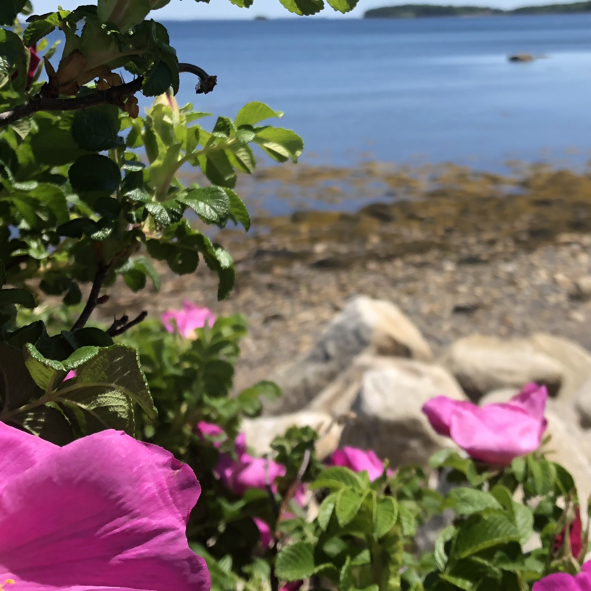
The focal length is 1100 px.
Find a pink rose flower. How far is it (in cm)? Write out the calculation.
Location: (492, 424)
Opposite edges: (432, 425), (548, 424)
Apparent size = sqrt((548 - 432)^2 + (425 - 424)^2) = 116 px
Real size: about 7.1 cm
Distance from the camera = focal length * real size / apparent size = 1100 * 7.1 / 116 = 67.3 cm
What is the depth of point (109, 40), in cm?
44.0
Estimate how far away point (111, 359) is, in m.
0.389
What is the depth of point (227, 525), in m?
0.853
